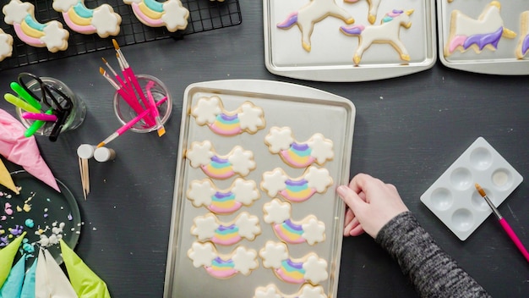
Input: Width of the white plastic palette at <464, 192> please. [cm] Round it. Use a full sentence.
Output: In reality, the white plastic palette at <464, 192> is 9 cm wide.
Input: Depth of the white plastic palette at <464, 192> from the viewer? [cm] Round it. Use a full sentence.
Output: The z-distance from the camera to the white plastic palette at <464, 192> is 98 cm.
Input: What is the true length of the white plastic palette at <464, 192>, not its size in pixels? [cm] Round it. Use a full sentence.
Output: Physically, the white plastic palette at <464, 192> is about 13 cm in length.
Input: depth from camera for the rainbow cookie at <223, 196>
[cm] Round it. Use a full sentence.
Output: The rainbow cookie at <223, 196> appears at a camera distance of 97 cm.
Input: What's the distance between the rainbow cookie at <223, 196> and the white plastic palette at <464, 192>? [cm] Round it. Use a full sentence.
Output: The actual distance between the rainbow cookie at <223, 196> and the white plastic palette at <464, 192> is close to 35 cm.
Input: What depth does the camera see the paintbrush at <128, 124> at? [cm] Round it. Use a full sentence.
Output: From the lens, the paintbrush at <128, 124> is about 93 cm away.
